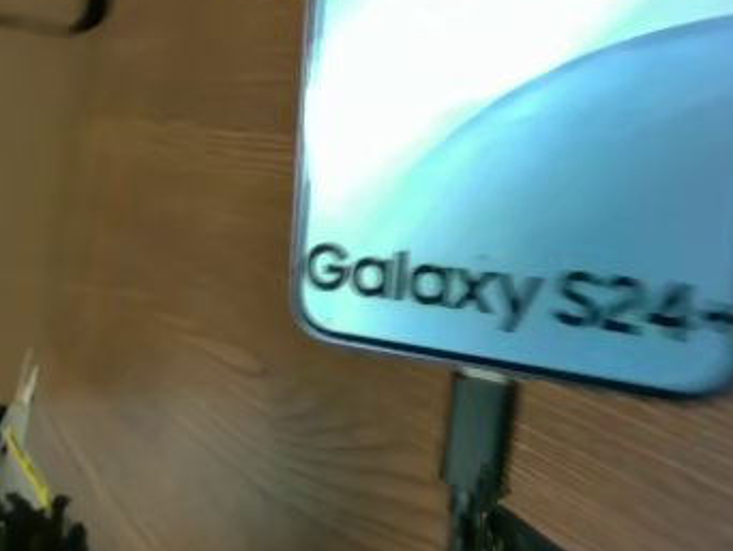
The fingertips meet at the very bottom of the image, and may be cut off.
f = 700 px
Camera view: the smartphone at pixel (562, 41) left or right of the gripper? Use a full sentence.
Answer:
With respect to the fingers, the smartphone at pixel (562, 41) is located on the right.
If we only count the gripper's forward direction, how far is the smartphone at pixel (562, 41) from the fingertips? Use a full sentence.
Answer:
In the gripper's forward direction, the gap from the tips to the smartphone at pixel (562, 41) measures 1.8 in.
